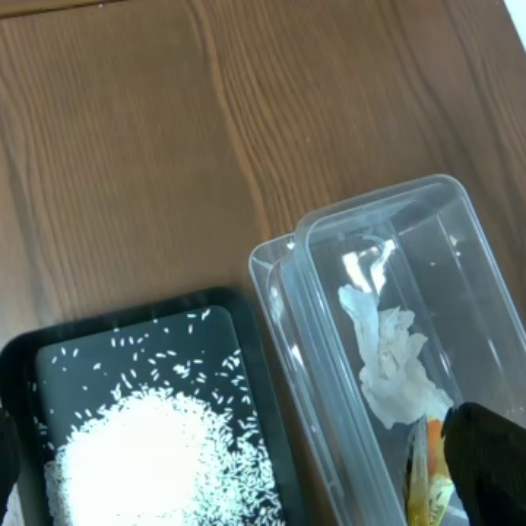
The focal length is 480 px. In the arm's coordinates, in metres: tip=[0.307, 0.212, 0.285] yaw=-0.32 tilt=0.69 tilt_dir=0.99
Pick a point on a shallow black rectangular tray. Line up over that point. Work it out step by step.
Shallow black rectangular tray: at (18, 366)
Where the gripper would land: (150, 379)
Offset right in the picture ≈ -0.101 m
Offset up in the picture ≈ 0.010 m
Picture right, in the arm's axes = (cos(yaw), sin(yaw)) = (cos(-0.32), sin(-0.32)) = (0.949, -0.315)
Picture up, in the arm's axes = (-sin(yaw), cos(yaw)) = (0.315, 0.949)
Move = offset right × picture right + offset up × picture up = -0.101 × (0.949, -0.315) + 0.010 × (0.315, 0.949) = (-0.093, 0.041) m
Target = tip + move = (0.307, 0.212) + (-0.093, 0.041) = (0.214, 0.253) m
Length of the move = √((-0.093)² + 0.041²) = 0.102 m
Lined up before moving (within 0.02 m)? 0.102 ≥ 0.02, so no
